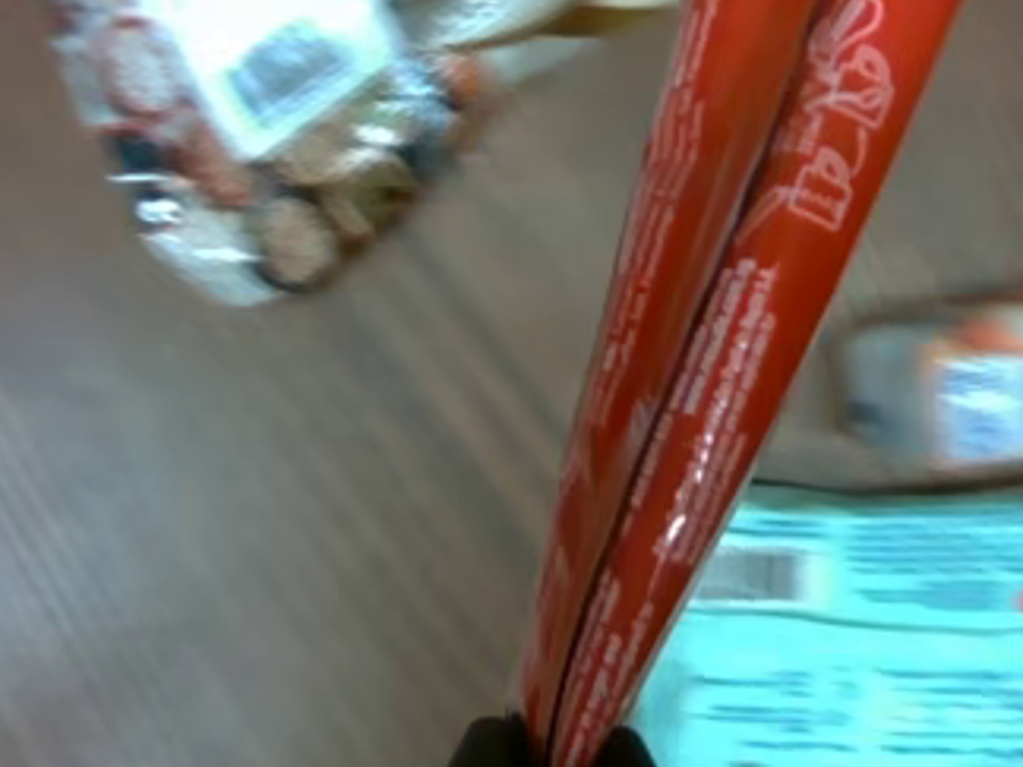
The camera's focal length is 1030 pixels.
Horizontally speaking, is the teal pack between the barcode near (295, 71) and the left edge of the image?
no
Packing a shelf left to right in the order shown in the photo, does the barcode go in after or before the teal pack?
before
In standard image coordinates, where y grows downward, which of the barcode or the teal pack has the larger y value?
the teal pack
